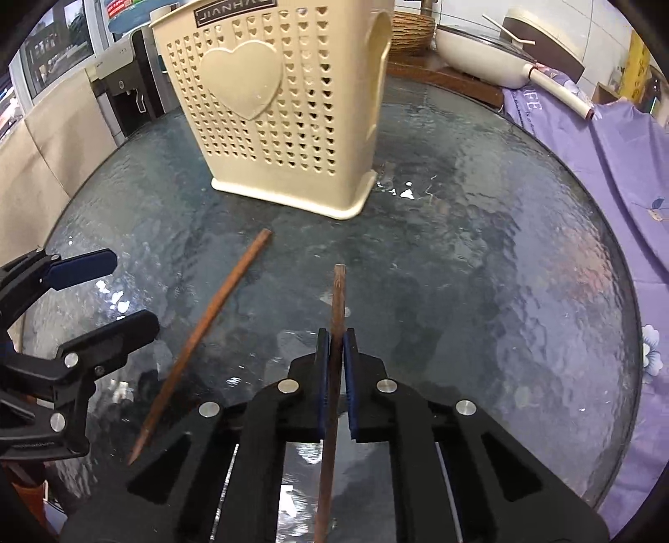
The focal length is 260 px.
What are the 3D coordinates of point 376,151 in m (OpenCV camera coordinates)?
(0.041, -0.112, 0.225)

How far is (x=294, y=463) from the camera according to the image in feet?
0.322

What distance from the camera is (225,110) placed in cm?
12.7

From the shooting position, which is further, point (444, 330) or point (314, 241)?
point (314, 241)

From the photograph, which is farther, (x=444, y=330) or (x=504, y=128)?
(x=504, y=128)

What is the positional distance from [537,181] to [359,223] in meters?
0.229

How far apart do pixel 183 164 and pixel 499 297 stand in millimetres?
319

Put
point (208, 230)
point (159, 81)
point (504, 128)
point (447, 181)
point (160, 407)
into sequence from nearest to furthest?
point (160, 407) → point (208, 230) → point (447, 181) → point (504, 128) → point (159, 81)

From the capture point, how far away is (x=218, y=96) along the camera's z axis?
0.116 m

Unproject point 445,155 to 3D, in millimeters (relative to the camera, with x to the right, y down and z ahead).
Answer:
(113, -116, 225)

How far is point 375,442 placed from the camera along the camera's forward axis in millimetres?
103

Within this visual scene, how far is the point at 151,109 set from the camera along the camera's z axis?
21.80 inches

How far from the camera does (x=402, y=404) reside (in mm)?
69

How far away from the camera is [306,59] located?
0.284ft

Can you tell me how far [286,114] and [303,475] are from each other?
188mm

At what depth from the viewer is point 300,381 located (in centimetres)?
8.4

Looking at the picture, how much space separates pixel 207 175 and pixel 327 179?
138 millimetres

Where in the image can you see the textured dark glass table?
[501, 259]
